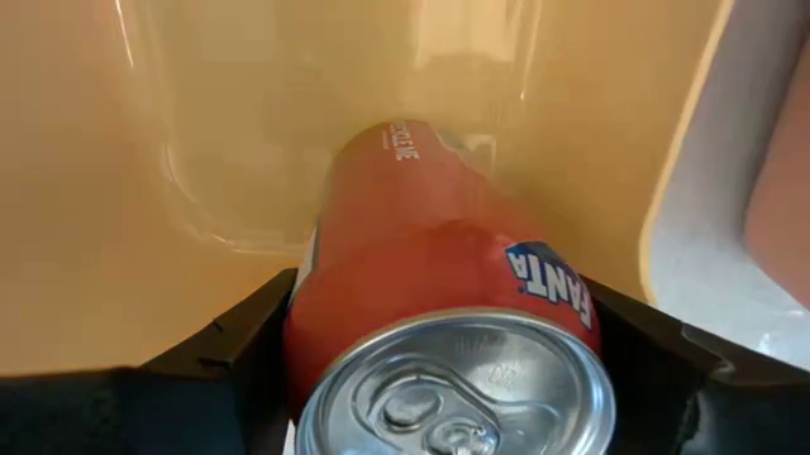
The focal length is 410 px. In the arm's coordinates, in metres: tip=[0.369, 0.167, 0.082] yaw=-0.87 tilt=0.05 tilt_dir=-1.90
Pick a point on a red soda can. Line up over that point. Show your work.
Red soda can: pixel (443, 317)
Where the gripper would land: (445, 299)
Error right in the picture ~ -0.007 m
Error up in the picture ~ 0.026 m, ignoring height (the point only appears below the landing spot because of the viewpoint)
Picture right, in the arm's axes = (cos(yaw), sin(yaw)) = (cos(-0.87), sin(-0.87)) = (0.645, -0.764)
Picture up, in the arm's axes = (-sin(yaw), cos(yaw)) = (0.764, 0.645)
Move = error right * picture right + error up * picture up = -0.007 * (0.645, -0.764) + 0.026 * (0.764, 0.645) = (0.015, 0.022) m
Target = tip + move = (0.369, 0.167) + (0.015, 0.022) = (0.384, 0.189) m
Length of the move = sqrt(0.015**2 + 0.022**2) = 0.027 m
Lined up before moving (within 0.02 m)? 0.027 >= 0.02, so no
